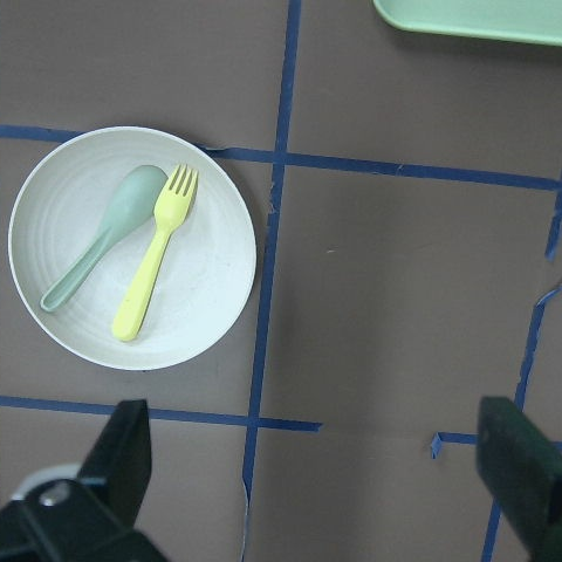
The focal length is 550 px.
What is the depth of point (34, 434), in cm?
49.7
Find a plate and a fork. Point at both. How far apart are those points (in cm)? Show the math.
Plate: at (205, 309), depth ≈ 46.5 cm
Fork: at (151, 268), depth ≈ 45.3 cm
Offset in the image plane ≈ 5.5 cm
Depth offset = 46.5 - 45.3 = 1.2 cm
Total distance = √(offset in the image plane² + depth offset²) = √(5.5² + 1.2²) = 5.6 cm
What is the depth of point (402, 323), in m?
0.477
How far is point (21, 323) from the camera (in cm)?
47.6
